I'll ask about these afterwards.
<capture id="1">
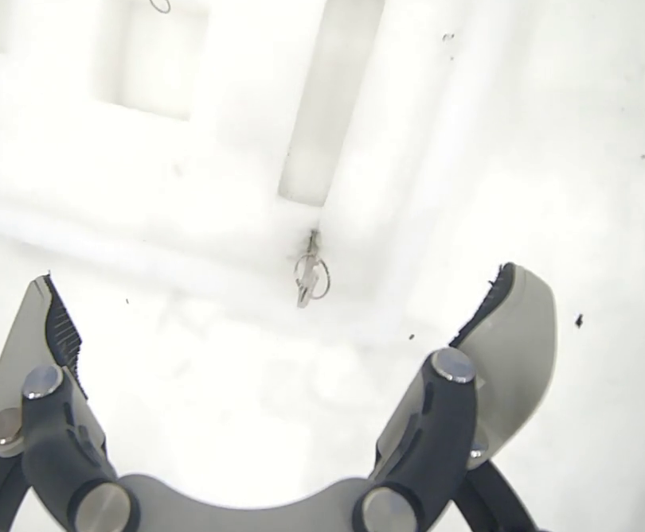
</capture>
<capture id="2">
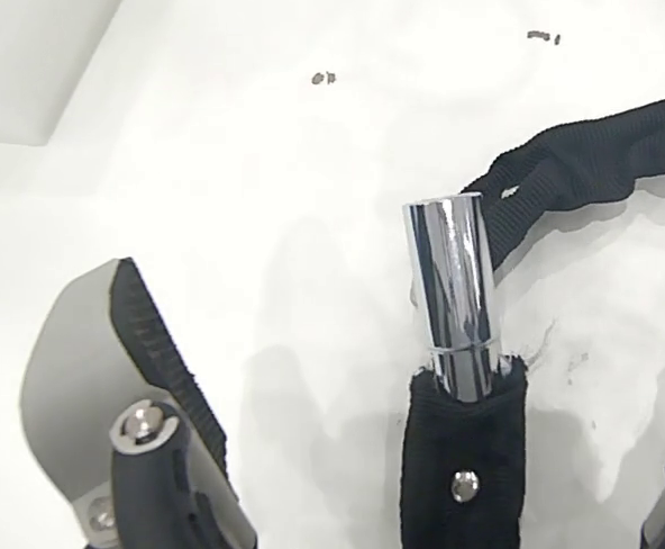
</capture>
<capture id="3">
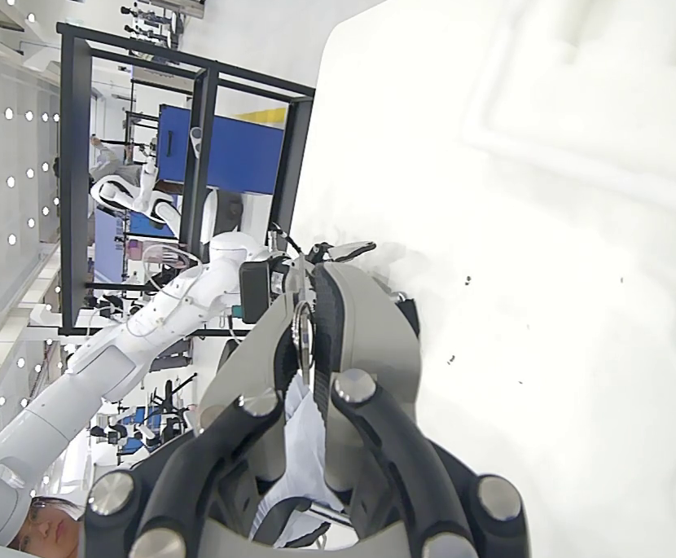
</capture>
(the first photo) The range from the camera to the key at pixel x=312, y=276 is 7.5 inches.
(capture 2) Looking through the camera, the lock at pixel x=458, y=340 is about 4.3 inches away.
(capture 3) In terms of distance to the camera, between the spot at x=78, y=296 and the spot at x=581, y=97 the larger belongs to the spot at x=78, y=296.
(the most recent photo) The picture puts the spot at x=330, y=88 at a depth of 25.9 inches.
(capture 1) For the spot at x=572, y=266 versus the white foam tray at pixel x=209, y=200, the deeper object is the spot at x=572, y=266.
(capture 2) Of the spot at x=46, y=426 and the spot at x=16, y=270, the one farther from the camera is the spot at x=16, y=270.
